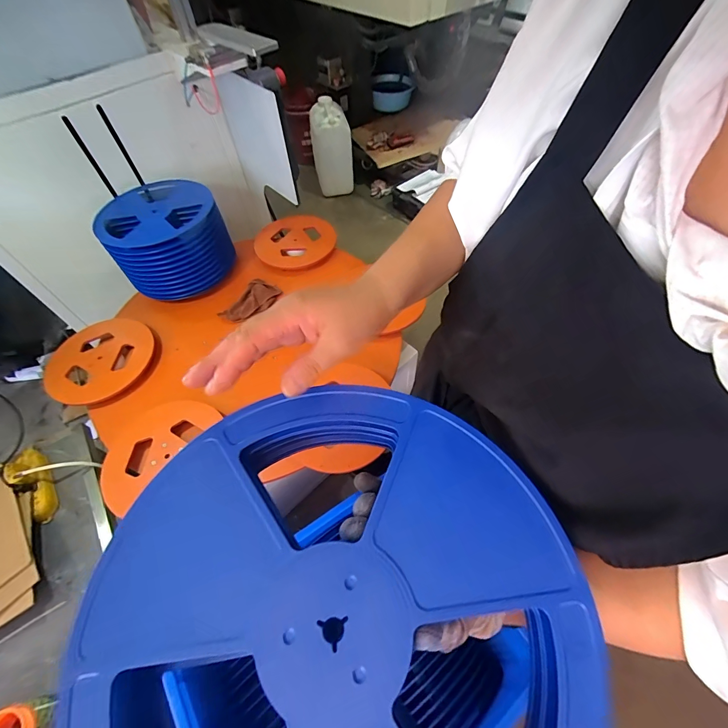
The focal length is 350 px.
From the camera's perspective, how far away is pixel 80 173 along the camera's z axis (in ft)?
3.525

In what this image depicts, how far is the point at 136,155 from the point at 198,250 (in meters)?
0.478

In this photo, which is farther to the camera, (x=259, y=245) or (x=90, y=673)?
(x=259, y=245)

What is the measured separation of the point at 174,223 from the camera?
1.019 metres

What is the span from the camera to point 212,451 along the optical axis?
0.271m

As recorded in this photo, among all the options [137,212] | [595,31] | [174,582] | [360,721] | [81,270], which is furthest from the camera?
[81,270]

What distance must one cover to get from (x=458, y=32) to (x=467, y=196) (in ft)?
7.387

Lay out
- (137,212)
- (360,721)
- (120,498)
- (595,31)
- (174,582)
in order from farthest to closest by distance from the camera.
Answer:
(137,212)
(120,498)
(174,582)
(360,721)
(595,31)

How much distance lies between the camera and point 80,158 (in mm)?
1050

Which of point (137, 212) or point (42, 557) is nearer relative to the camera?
point (42, 557)

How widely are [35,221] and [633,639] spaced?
5.012 feet

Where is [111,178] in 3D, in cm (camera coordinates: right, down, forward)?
(-84.9, -62.3, 119.3)

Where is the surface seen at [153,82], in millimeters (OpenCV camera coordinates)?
(-620, -831, 1044)

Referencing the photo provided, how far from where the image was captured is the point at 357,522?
25.8cm

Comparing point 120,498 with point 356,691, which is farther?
point 120,498

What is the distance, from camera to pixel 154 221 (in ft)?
3.261

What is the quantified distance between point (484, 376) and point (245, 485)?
0.199 meters

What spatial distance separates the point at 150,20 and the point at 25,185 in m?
0.601

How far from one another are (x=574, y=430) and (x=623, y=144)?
159mm

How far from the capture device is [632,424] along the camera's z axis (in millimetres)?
188

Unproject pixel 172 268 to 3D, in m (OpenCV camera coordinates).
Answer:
(-0.553, -0.277, 1.024)

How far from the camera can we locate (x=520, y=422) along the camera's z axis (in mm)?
249

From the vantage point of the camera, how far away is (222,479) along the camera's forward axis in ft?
0.866
